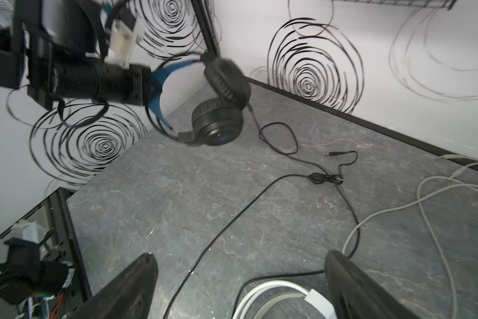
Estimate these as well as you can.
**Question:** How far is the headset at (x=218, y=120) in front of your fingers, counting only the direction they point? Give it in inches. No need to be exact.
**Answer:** 10

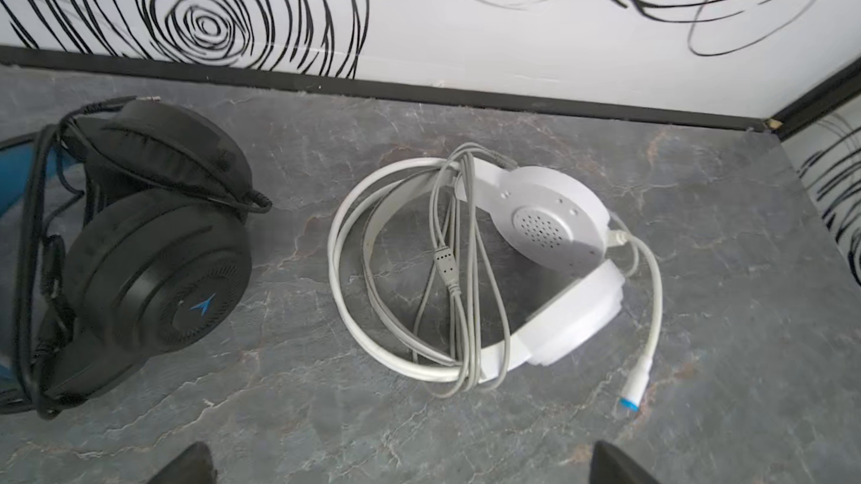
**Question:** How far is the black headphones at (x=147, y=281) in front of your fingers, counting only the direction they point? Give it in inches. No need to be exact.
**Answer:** 5

